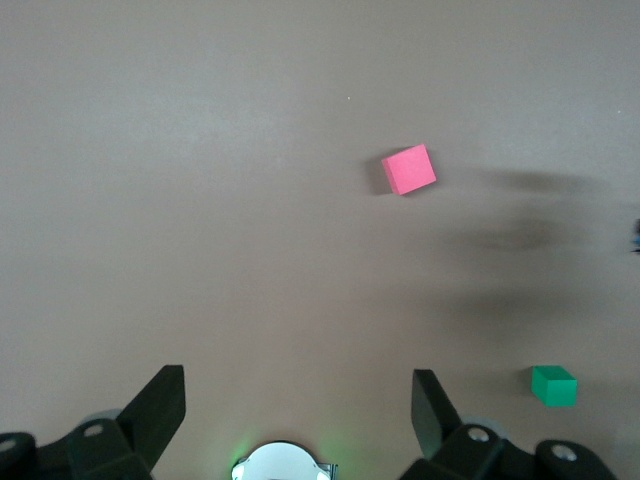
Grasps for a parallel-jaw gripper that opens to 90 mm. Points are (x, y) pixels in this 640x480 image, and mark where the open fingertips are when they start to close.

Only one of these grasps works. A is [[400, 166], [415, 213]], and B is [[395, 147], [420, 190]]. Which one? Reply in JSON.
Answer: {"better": "B", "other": "finger_hits_object"}

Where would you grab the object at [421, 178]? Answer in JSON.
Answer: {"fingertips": [[383, 179], [431, 159]]}

